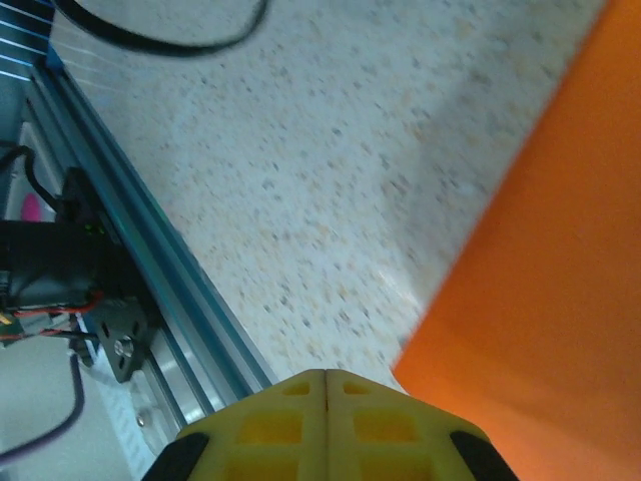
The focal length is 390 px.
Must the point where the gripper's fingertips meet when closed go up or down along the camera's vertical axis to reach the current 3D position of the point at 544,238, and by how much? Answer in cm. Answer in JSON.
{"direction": "up", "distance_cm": 3.6}

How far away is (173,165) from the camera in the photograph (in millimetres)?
255

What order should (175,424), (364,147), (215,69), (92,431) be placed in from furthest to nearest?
(92,431) → (175,424) → (215,69) → (364,147)

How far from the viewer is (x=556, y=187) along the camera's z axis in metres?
0.113

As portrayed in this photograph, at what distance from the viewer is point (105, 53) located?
332 mm

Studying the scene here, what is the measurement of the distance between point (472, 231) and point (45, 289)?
0.278 meters

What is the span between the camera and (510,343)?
0.396 ft

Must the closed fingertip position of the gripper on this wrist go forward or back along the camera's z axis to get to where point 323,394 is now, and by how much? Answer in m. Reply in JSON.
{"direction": "back", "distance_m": 0.017}

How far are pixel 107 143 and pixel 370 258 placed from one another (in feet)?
0.917

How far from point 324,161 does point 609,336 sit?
0.118 metres

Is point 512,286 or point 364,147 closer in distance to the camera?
point 512,286

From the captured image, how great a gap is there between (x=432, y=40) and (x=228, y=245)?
13.9cm

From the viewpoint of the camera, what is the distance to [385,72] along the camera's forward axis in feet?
0.497

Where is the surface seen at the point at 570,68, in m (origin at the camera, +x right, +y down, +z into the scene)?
(0.071, -0.050, 0.111)

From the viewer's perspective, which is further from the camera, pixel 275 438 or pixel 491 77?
pixel 491 77

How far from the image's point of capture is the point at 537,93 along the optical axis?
117 mm

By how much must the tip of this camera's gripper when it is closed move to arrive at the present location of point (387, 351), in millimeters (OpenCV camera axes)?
(23, 6, 56)

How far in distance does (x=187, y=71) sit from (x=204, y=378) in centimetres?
18.8

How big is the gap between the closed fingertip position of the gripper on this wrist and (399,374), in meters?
0.061

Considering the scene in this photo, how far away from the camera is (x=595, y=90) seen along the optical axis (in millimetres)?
107

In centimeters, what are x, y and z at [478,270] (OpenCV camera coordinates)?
(5.1, 0.8, 12.8)

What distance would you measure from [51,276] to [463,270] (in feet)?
0.891

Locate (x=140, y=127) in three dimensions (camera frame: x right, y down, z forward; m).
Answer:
(-0.133, -0.086, 0.287)

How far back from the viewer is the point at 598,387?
0.106 meters

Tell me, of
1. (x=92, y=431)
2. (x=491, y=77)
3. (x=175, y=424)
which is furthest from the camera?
(x=92, y=431)

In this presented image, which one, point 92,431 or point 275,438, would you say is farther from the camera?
point 92,431

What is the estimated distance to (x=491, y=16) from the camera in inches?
4.94
